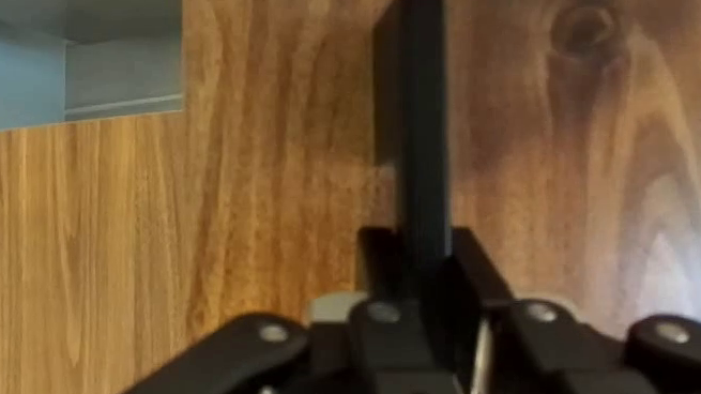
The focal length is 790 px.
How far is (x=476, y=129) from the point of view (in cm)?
20.0

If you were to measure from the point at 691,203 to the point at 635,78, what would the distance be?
33 millimetres

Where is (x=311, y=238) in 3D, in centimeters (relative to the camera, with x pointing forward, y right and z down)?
(19.5, -1.0, 1.0)

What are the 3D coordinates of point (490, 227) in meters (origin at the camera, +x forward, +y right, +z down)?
(0.201, 0.034, 0.008)

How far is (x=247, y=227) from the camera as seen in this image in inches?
7.74

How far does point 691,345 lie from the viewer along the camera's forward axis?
4.82 inches

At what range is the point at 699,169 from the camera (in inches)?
7.90

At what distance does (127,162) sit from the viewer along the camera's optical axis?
60.9cm

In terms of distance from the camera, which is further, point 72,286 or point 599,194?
point 72,286

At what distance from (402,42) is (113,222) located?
0.500m

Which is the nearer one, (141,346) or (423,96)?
(423,96)

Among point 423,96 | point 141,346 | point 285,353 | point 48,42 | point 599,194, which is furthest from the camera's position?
point 48,42

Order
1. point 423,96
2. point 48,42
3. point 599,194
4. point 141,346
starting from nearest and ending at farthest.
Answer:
point 423,96 → point 599,194 → point 141,346 → point 48,42

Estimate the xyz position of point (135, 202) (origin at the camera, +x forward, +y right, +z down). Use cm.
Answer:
(60.4, -17.0, 0.5)

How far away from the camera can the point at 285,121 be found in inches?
7.83

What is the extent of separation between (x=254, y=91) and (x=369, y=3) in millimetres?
37

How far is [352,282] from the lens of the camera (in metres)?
0.192

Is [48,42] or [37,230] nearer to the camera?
[37,230]

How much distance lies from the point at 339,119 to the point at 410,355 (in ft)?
0.315

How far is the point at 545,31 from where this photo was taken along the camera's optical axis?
0.201 m

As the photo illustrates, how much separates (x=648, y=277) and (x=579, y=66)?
0.054m

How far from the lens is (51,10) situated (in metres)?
0.879

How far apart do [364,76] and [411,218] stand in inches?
2.21
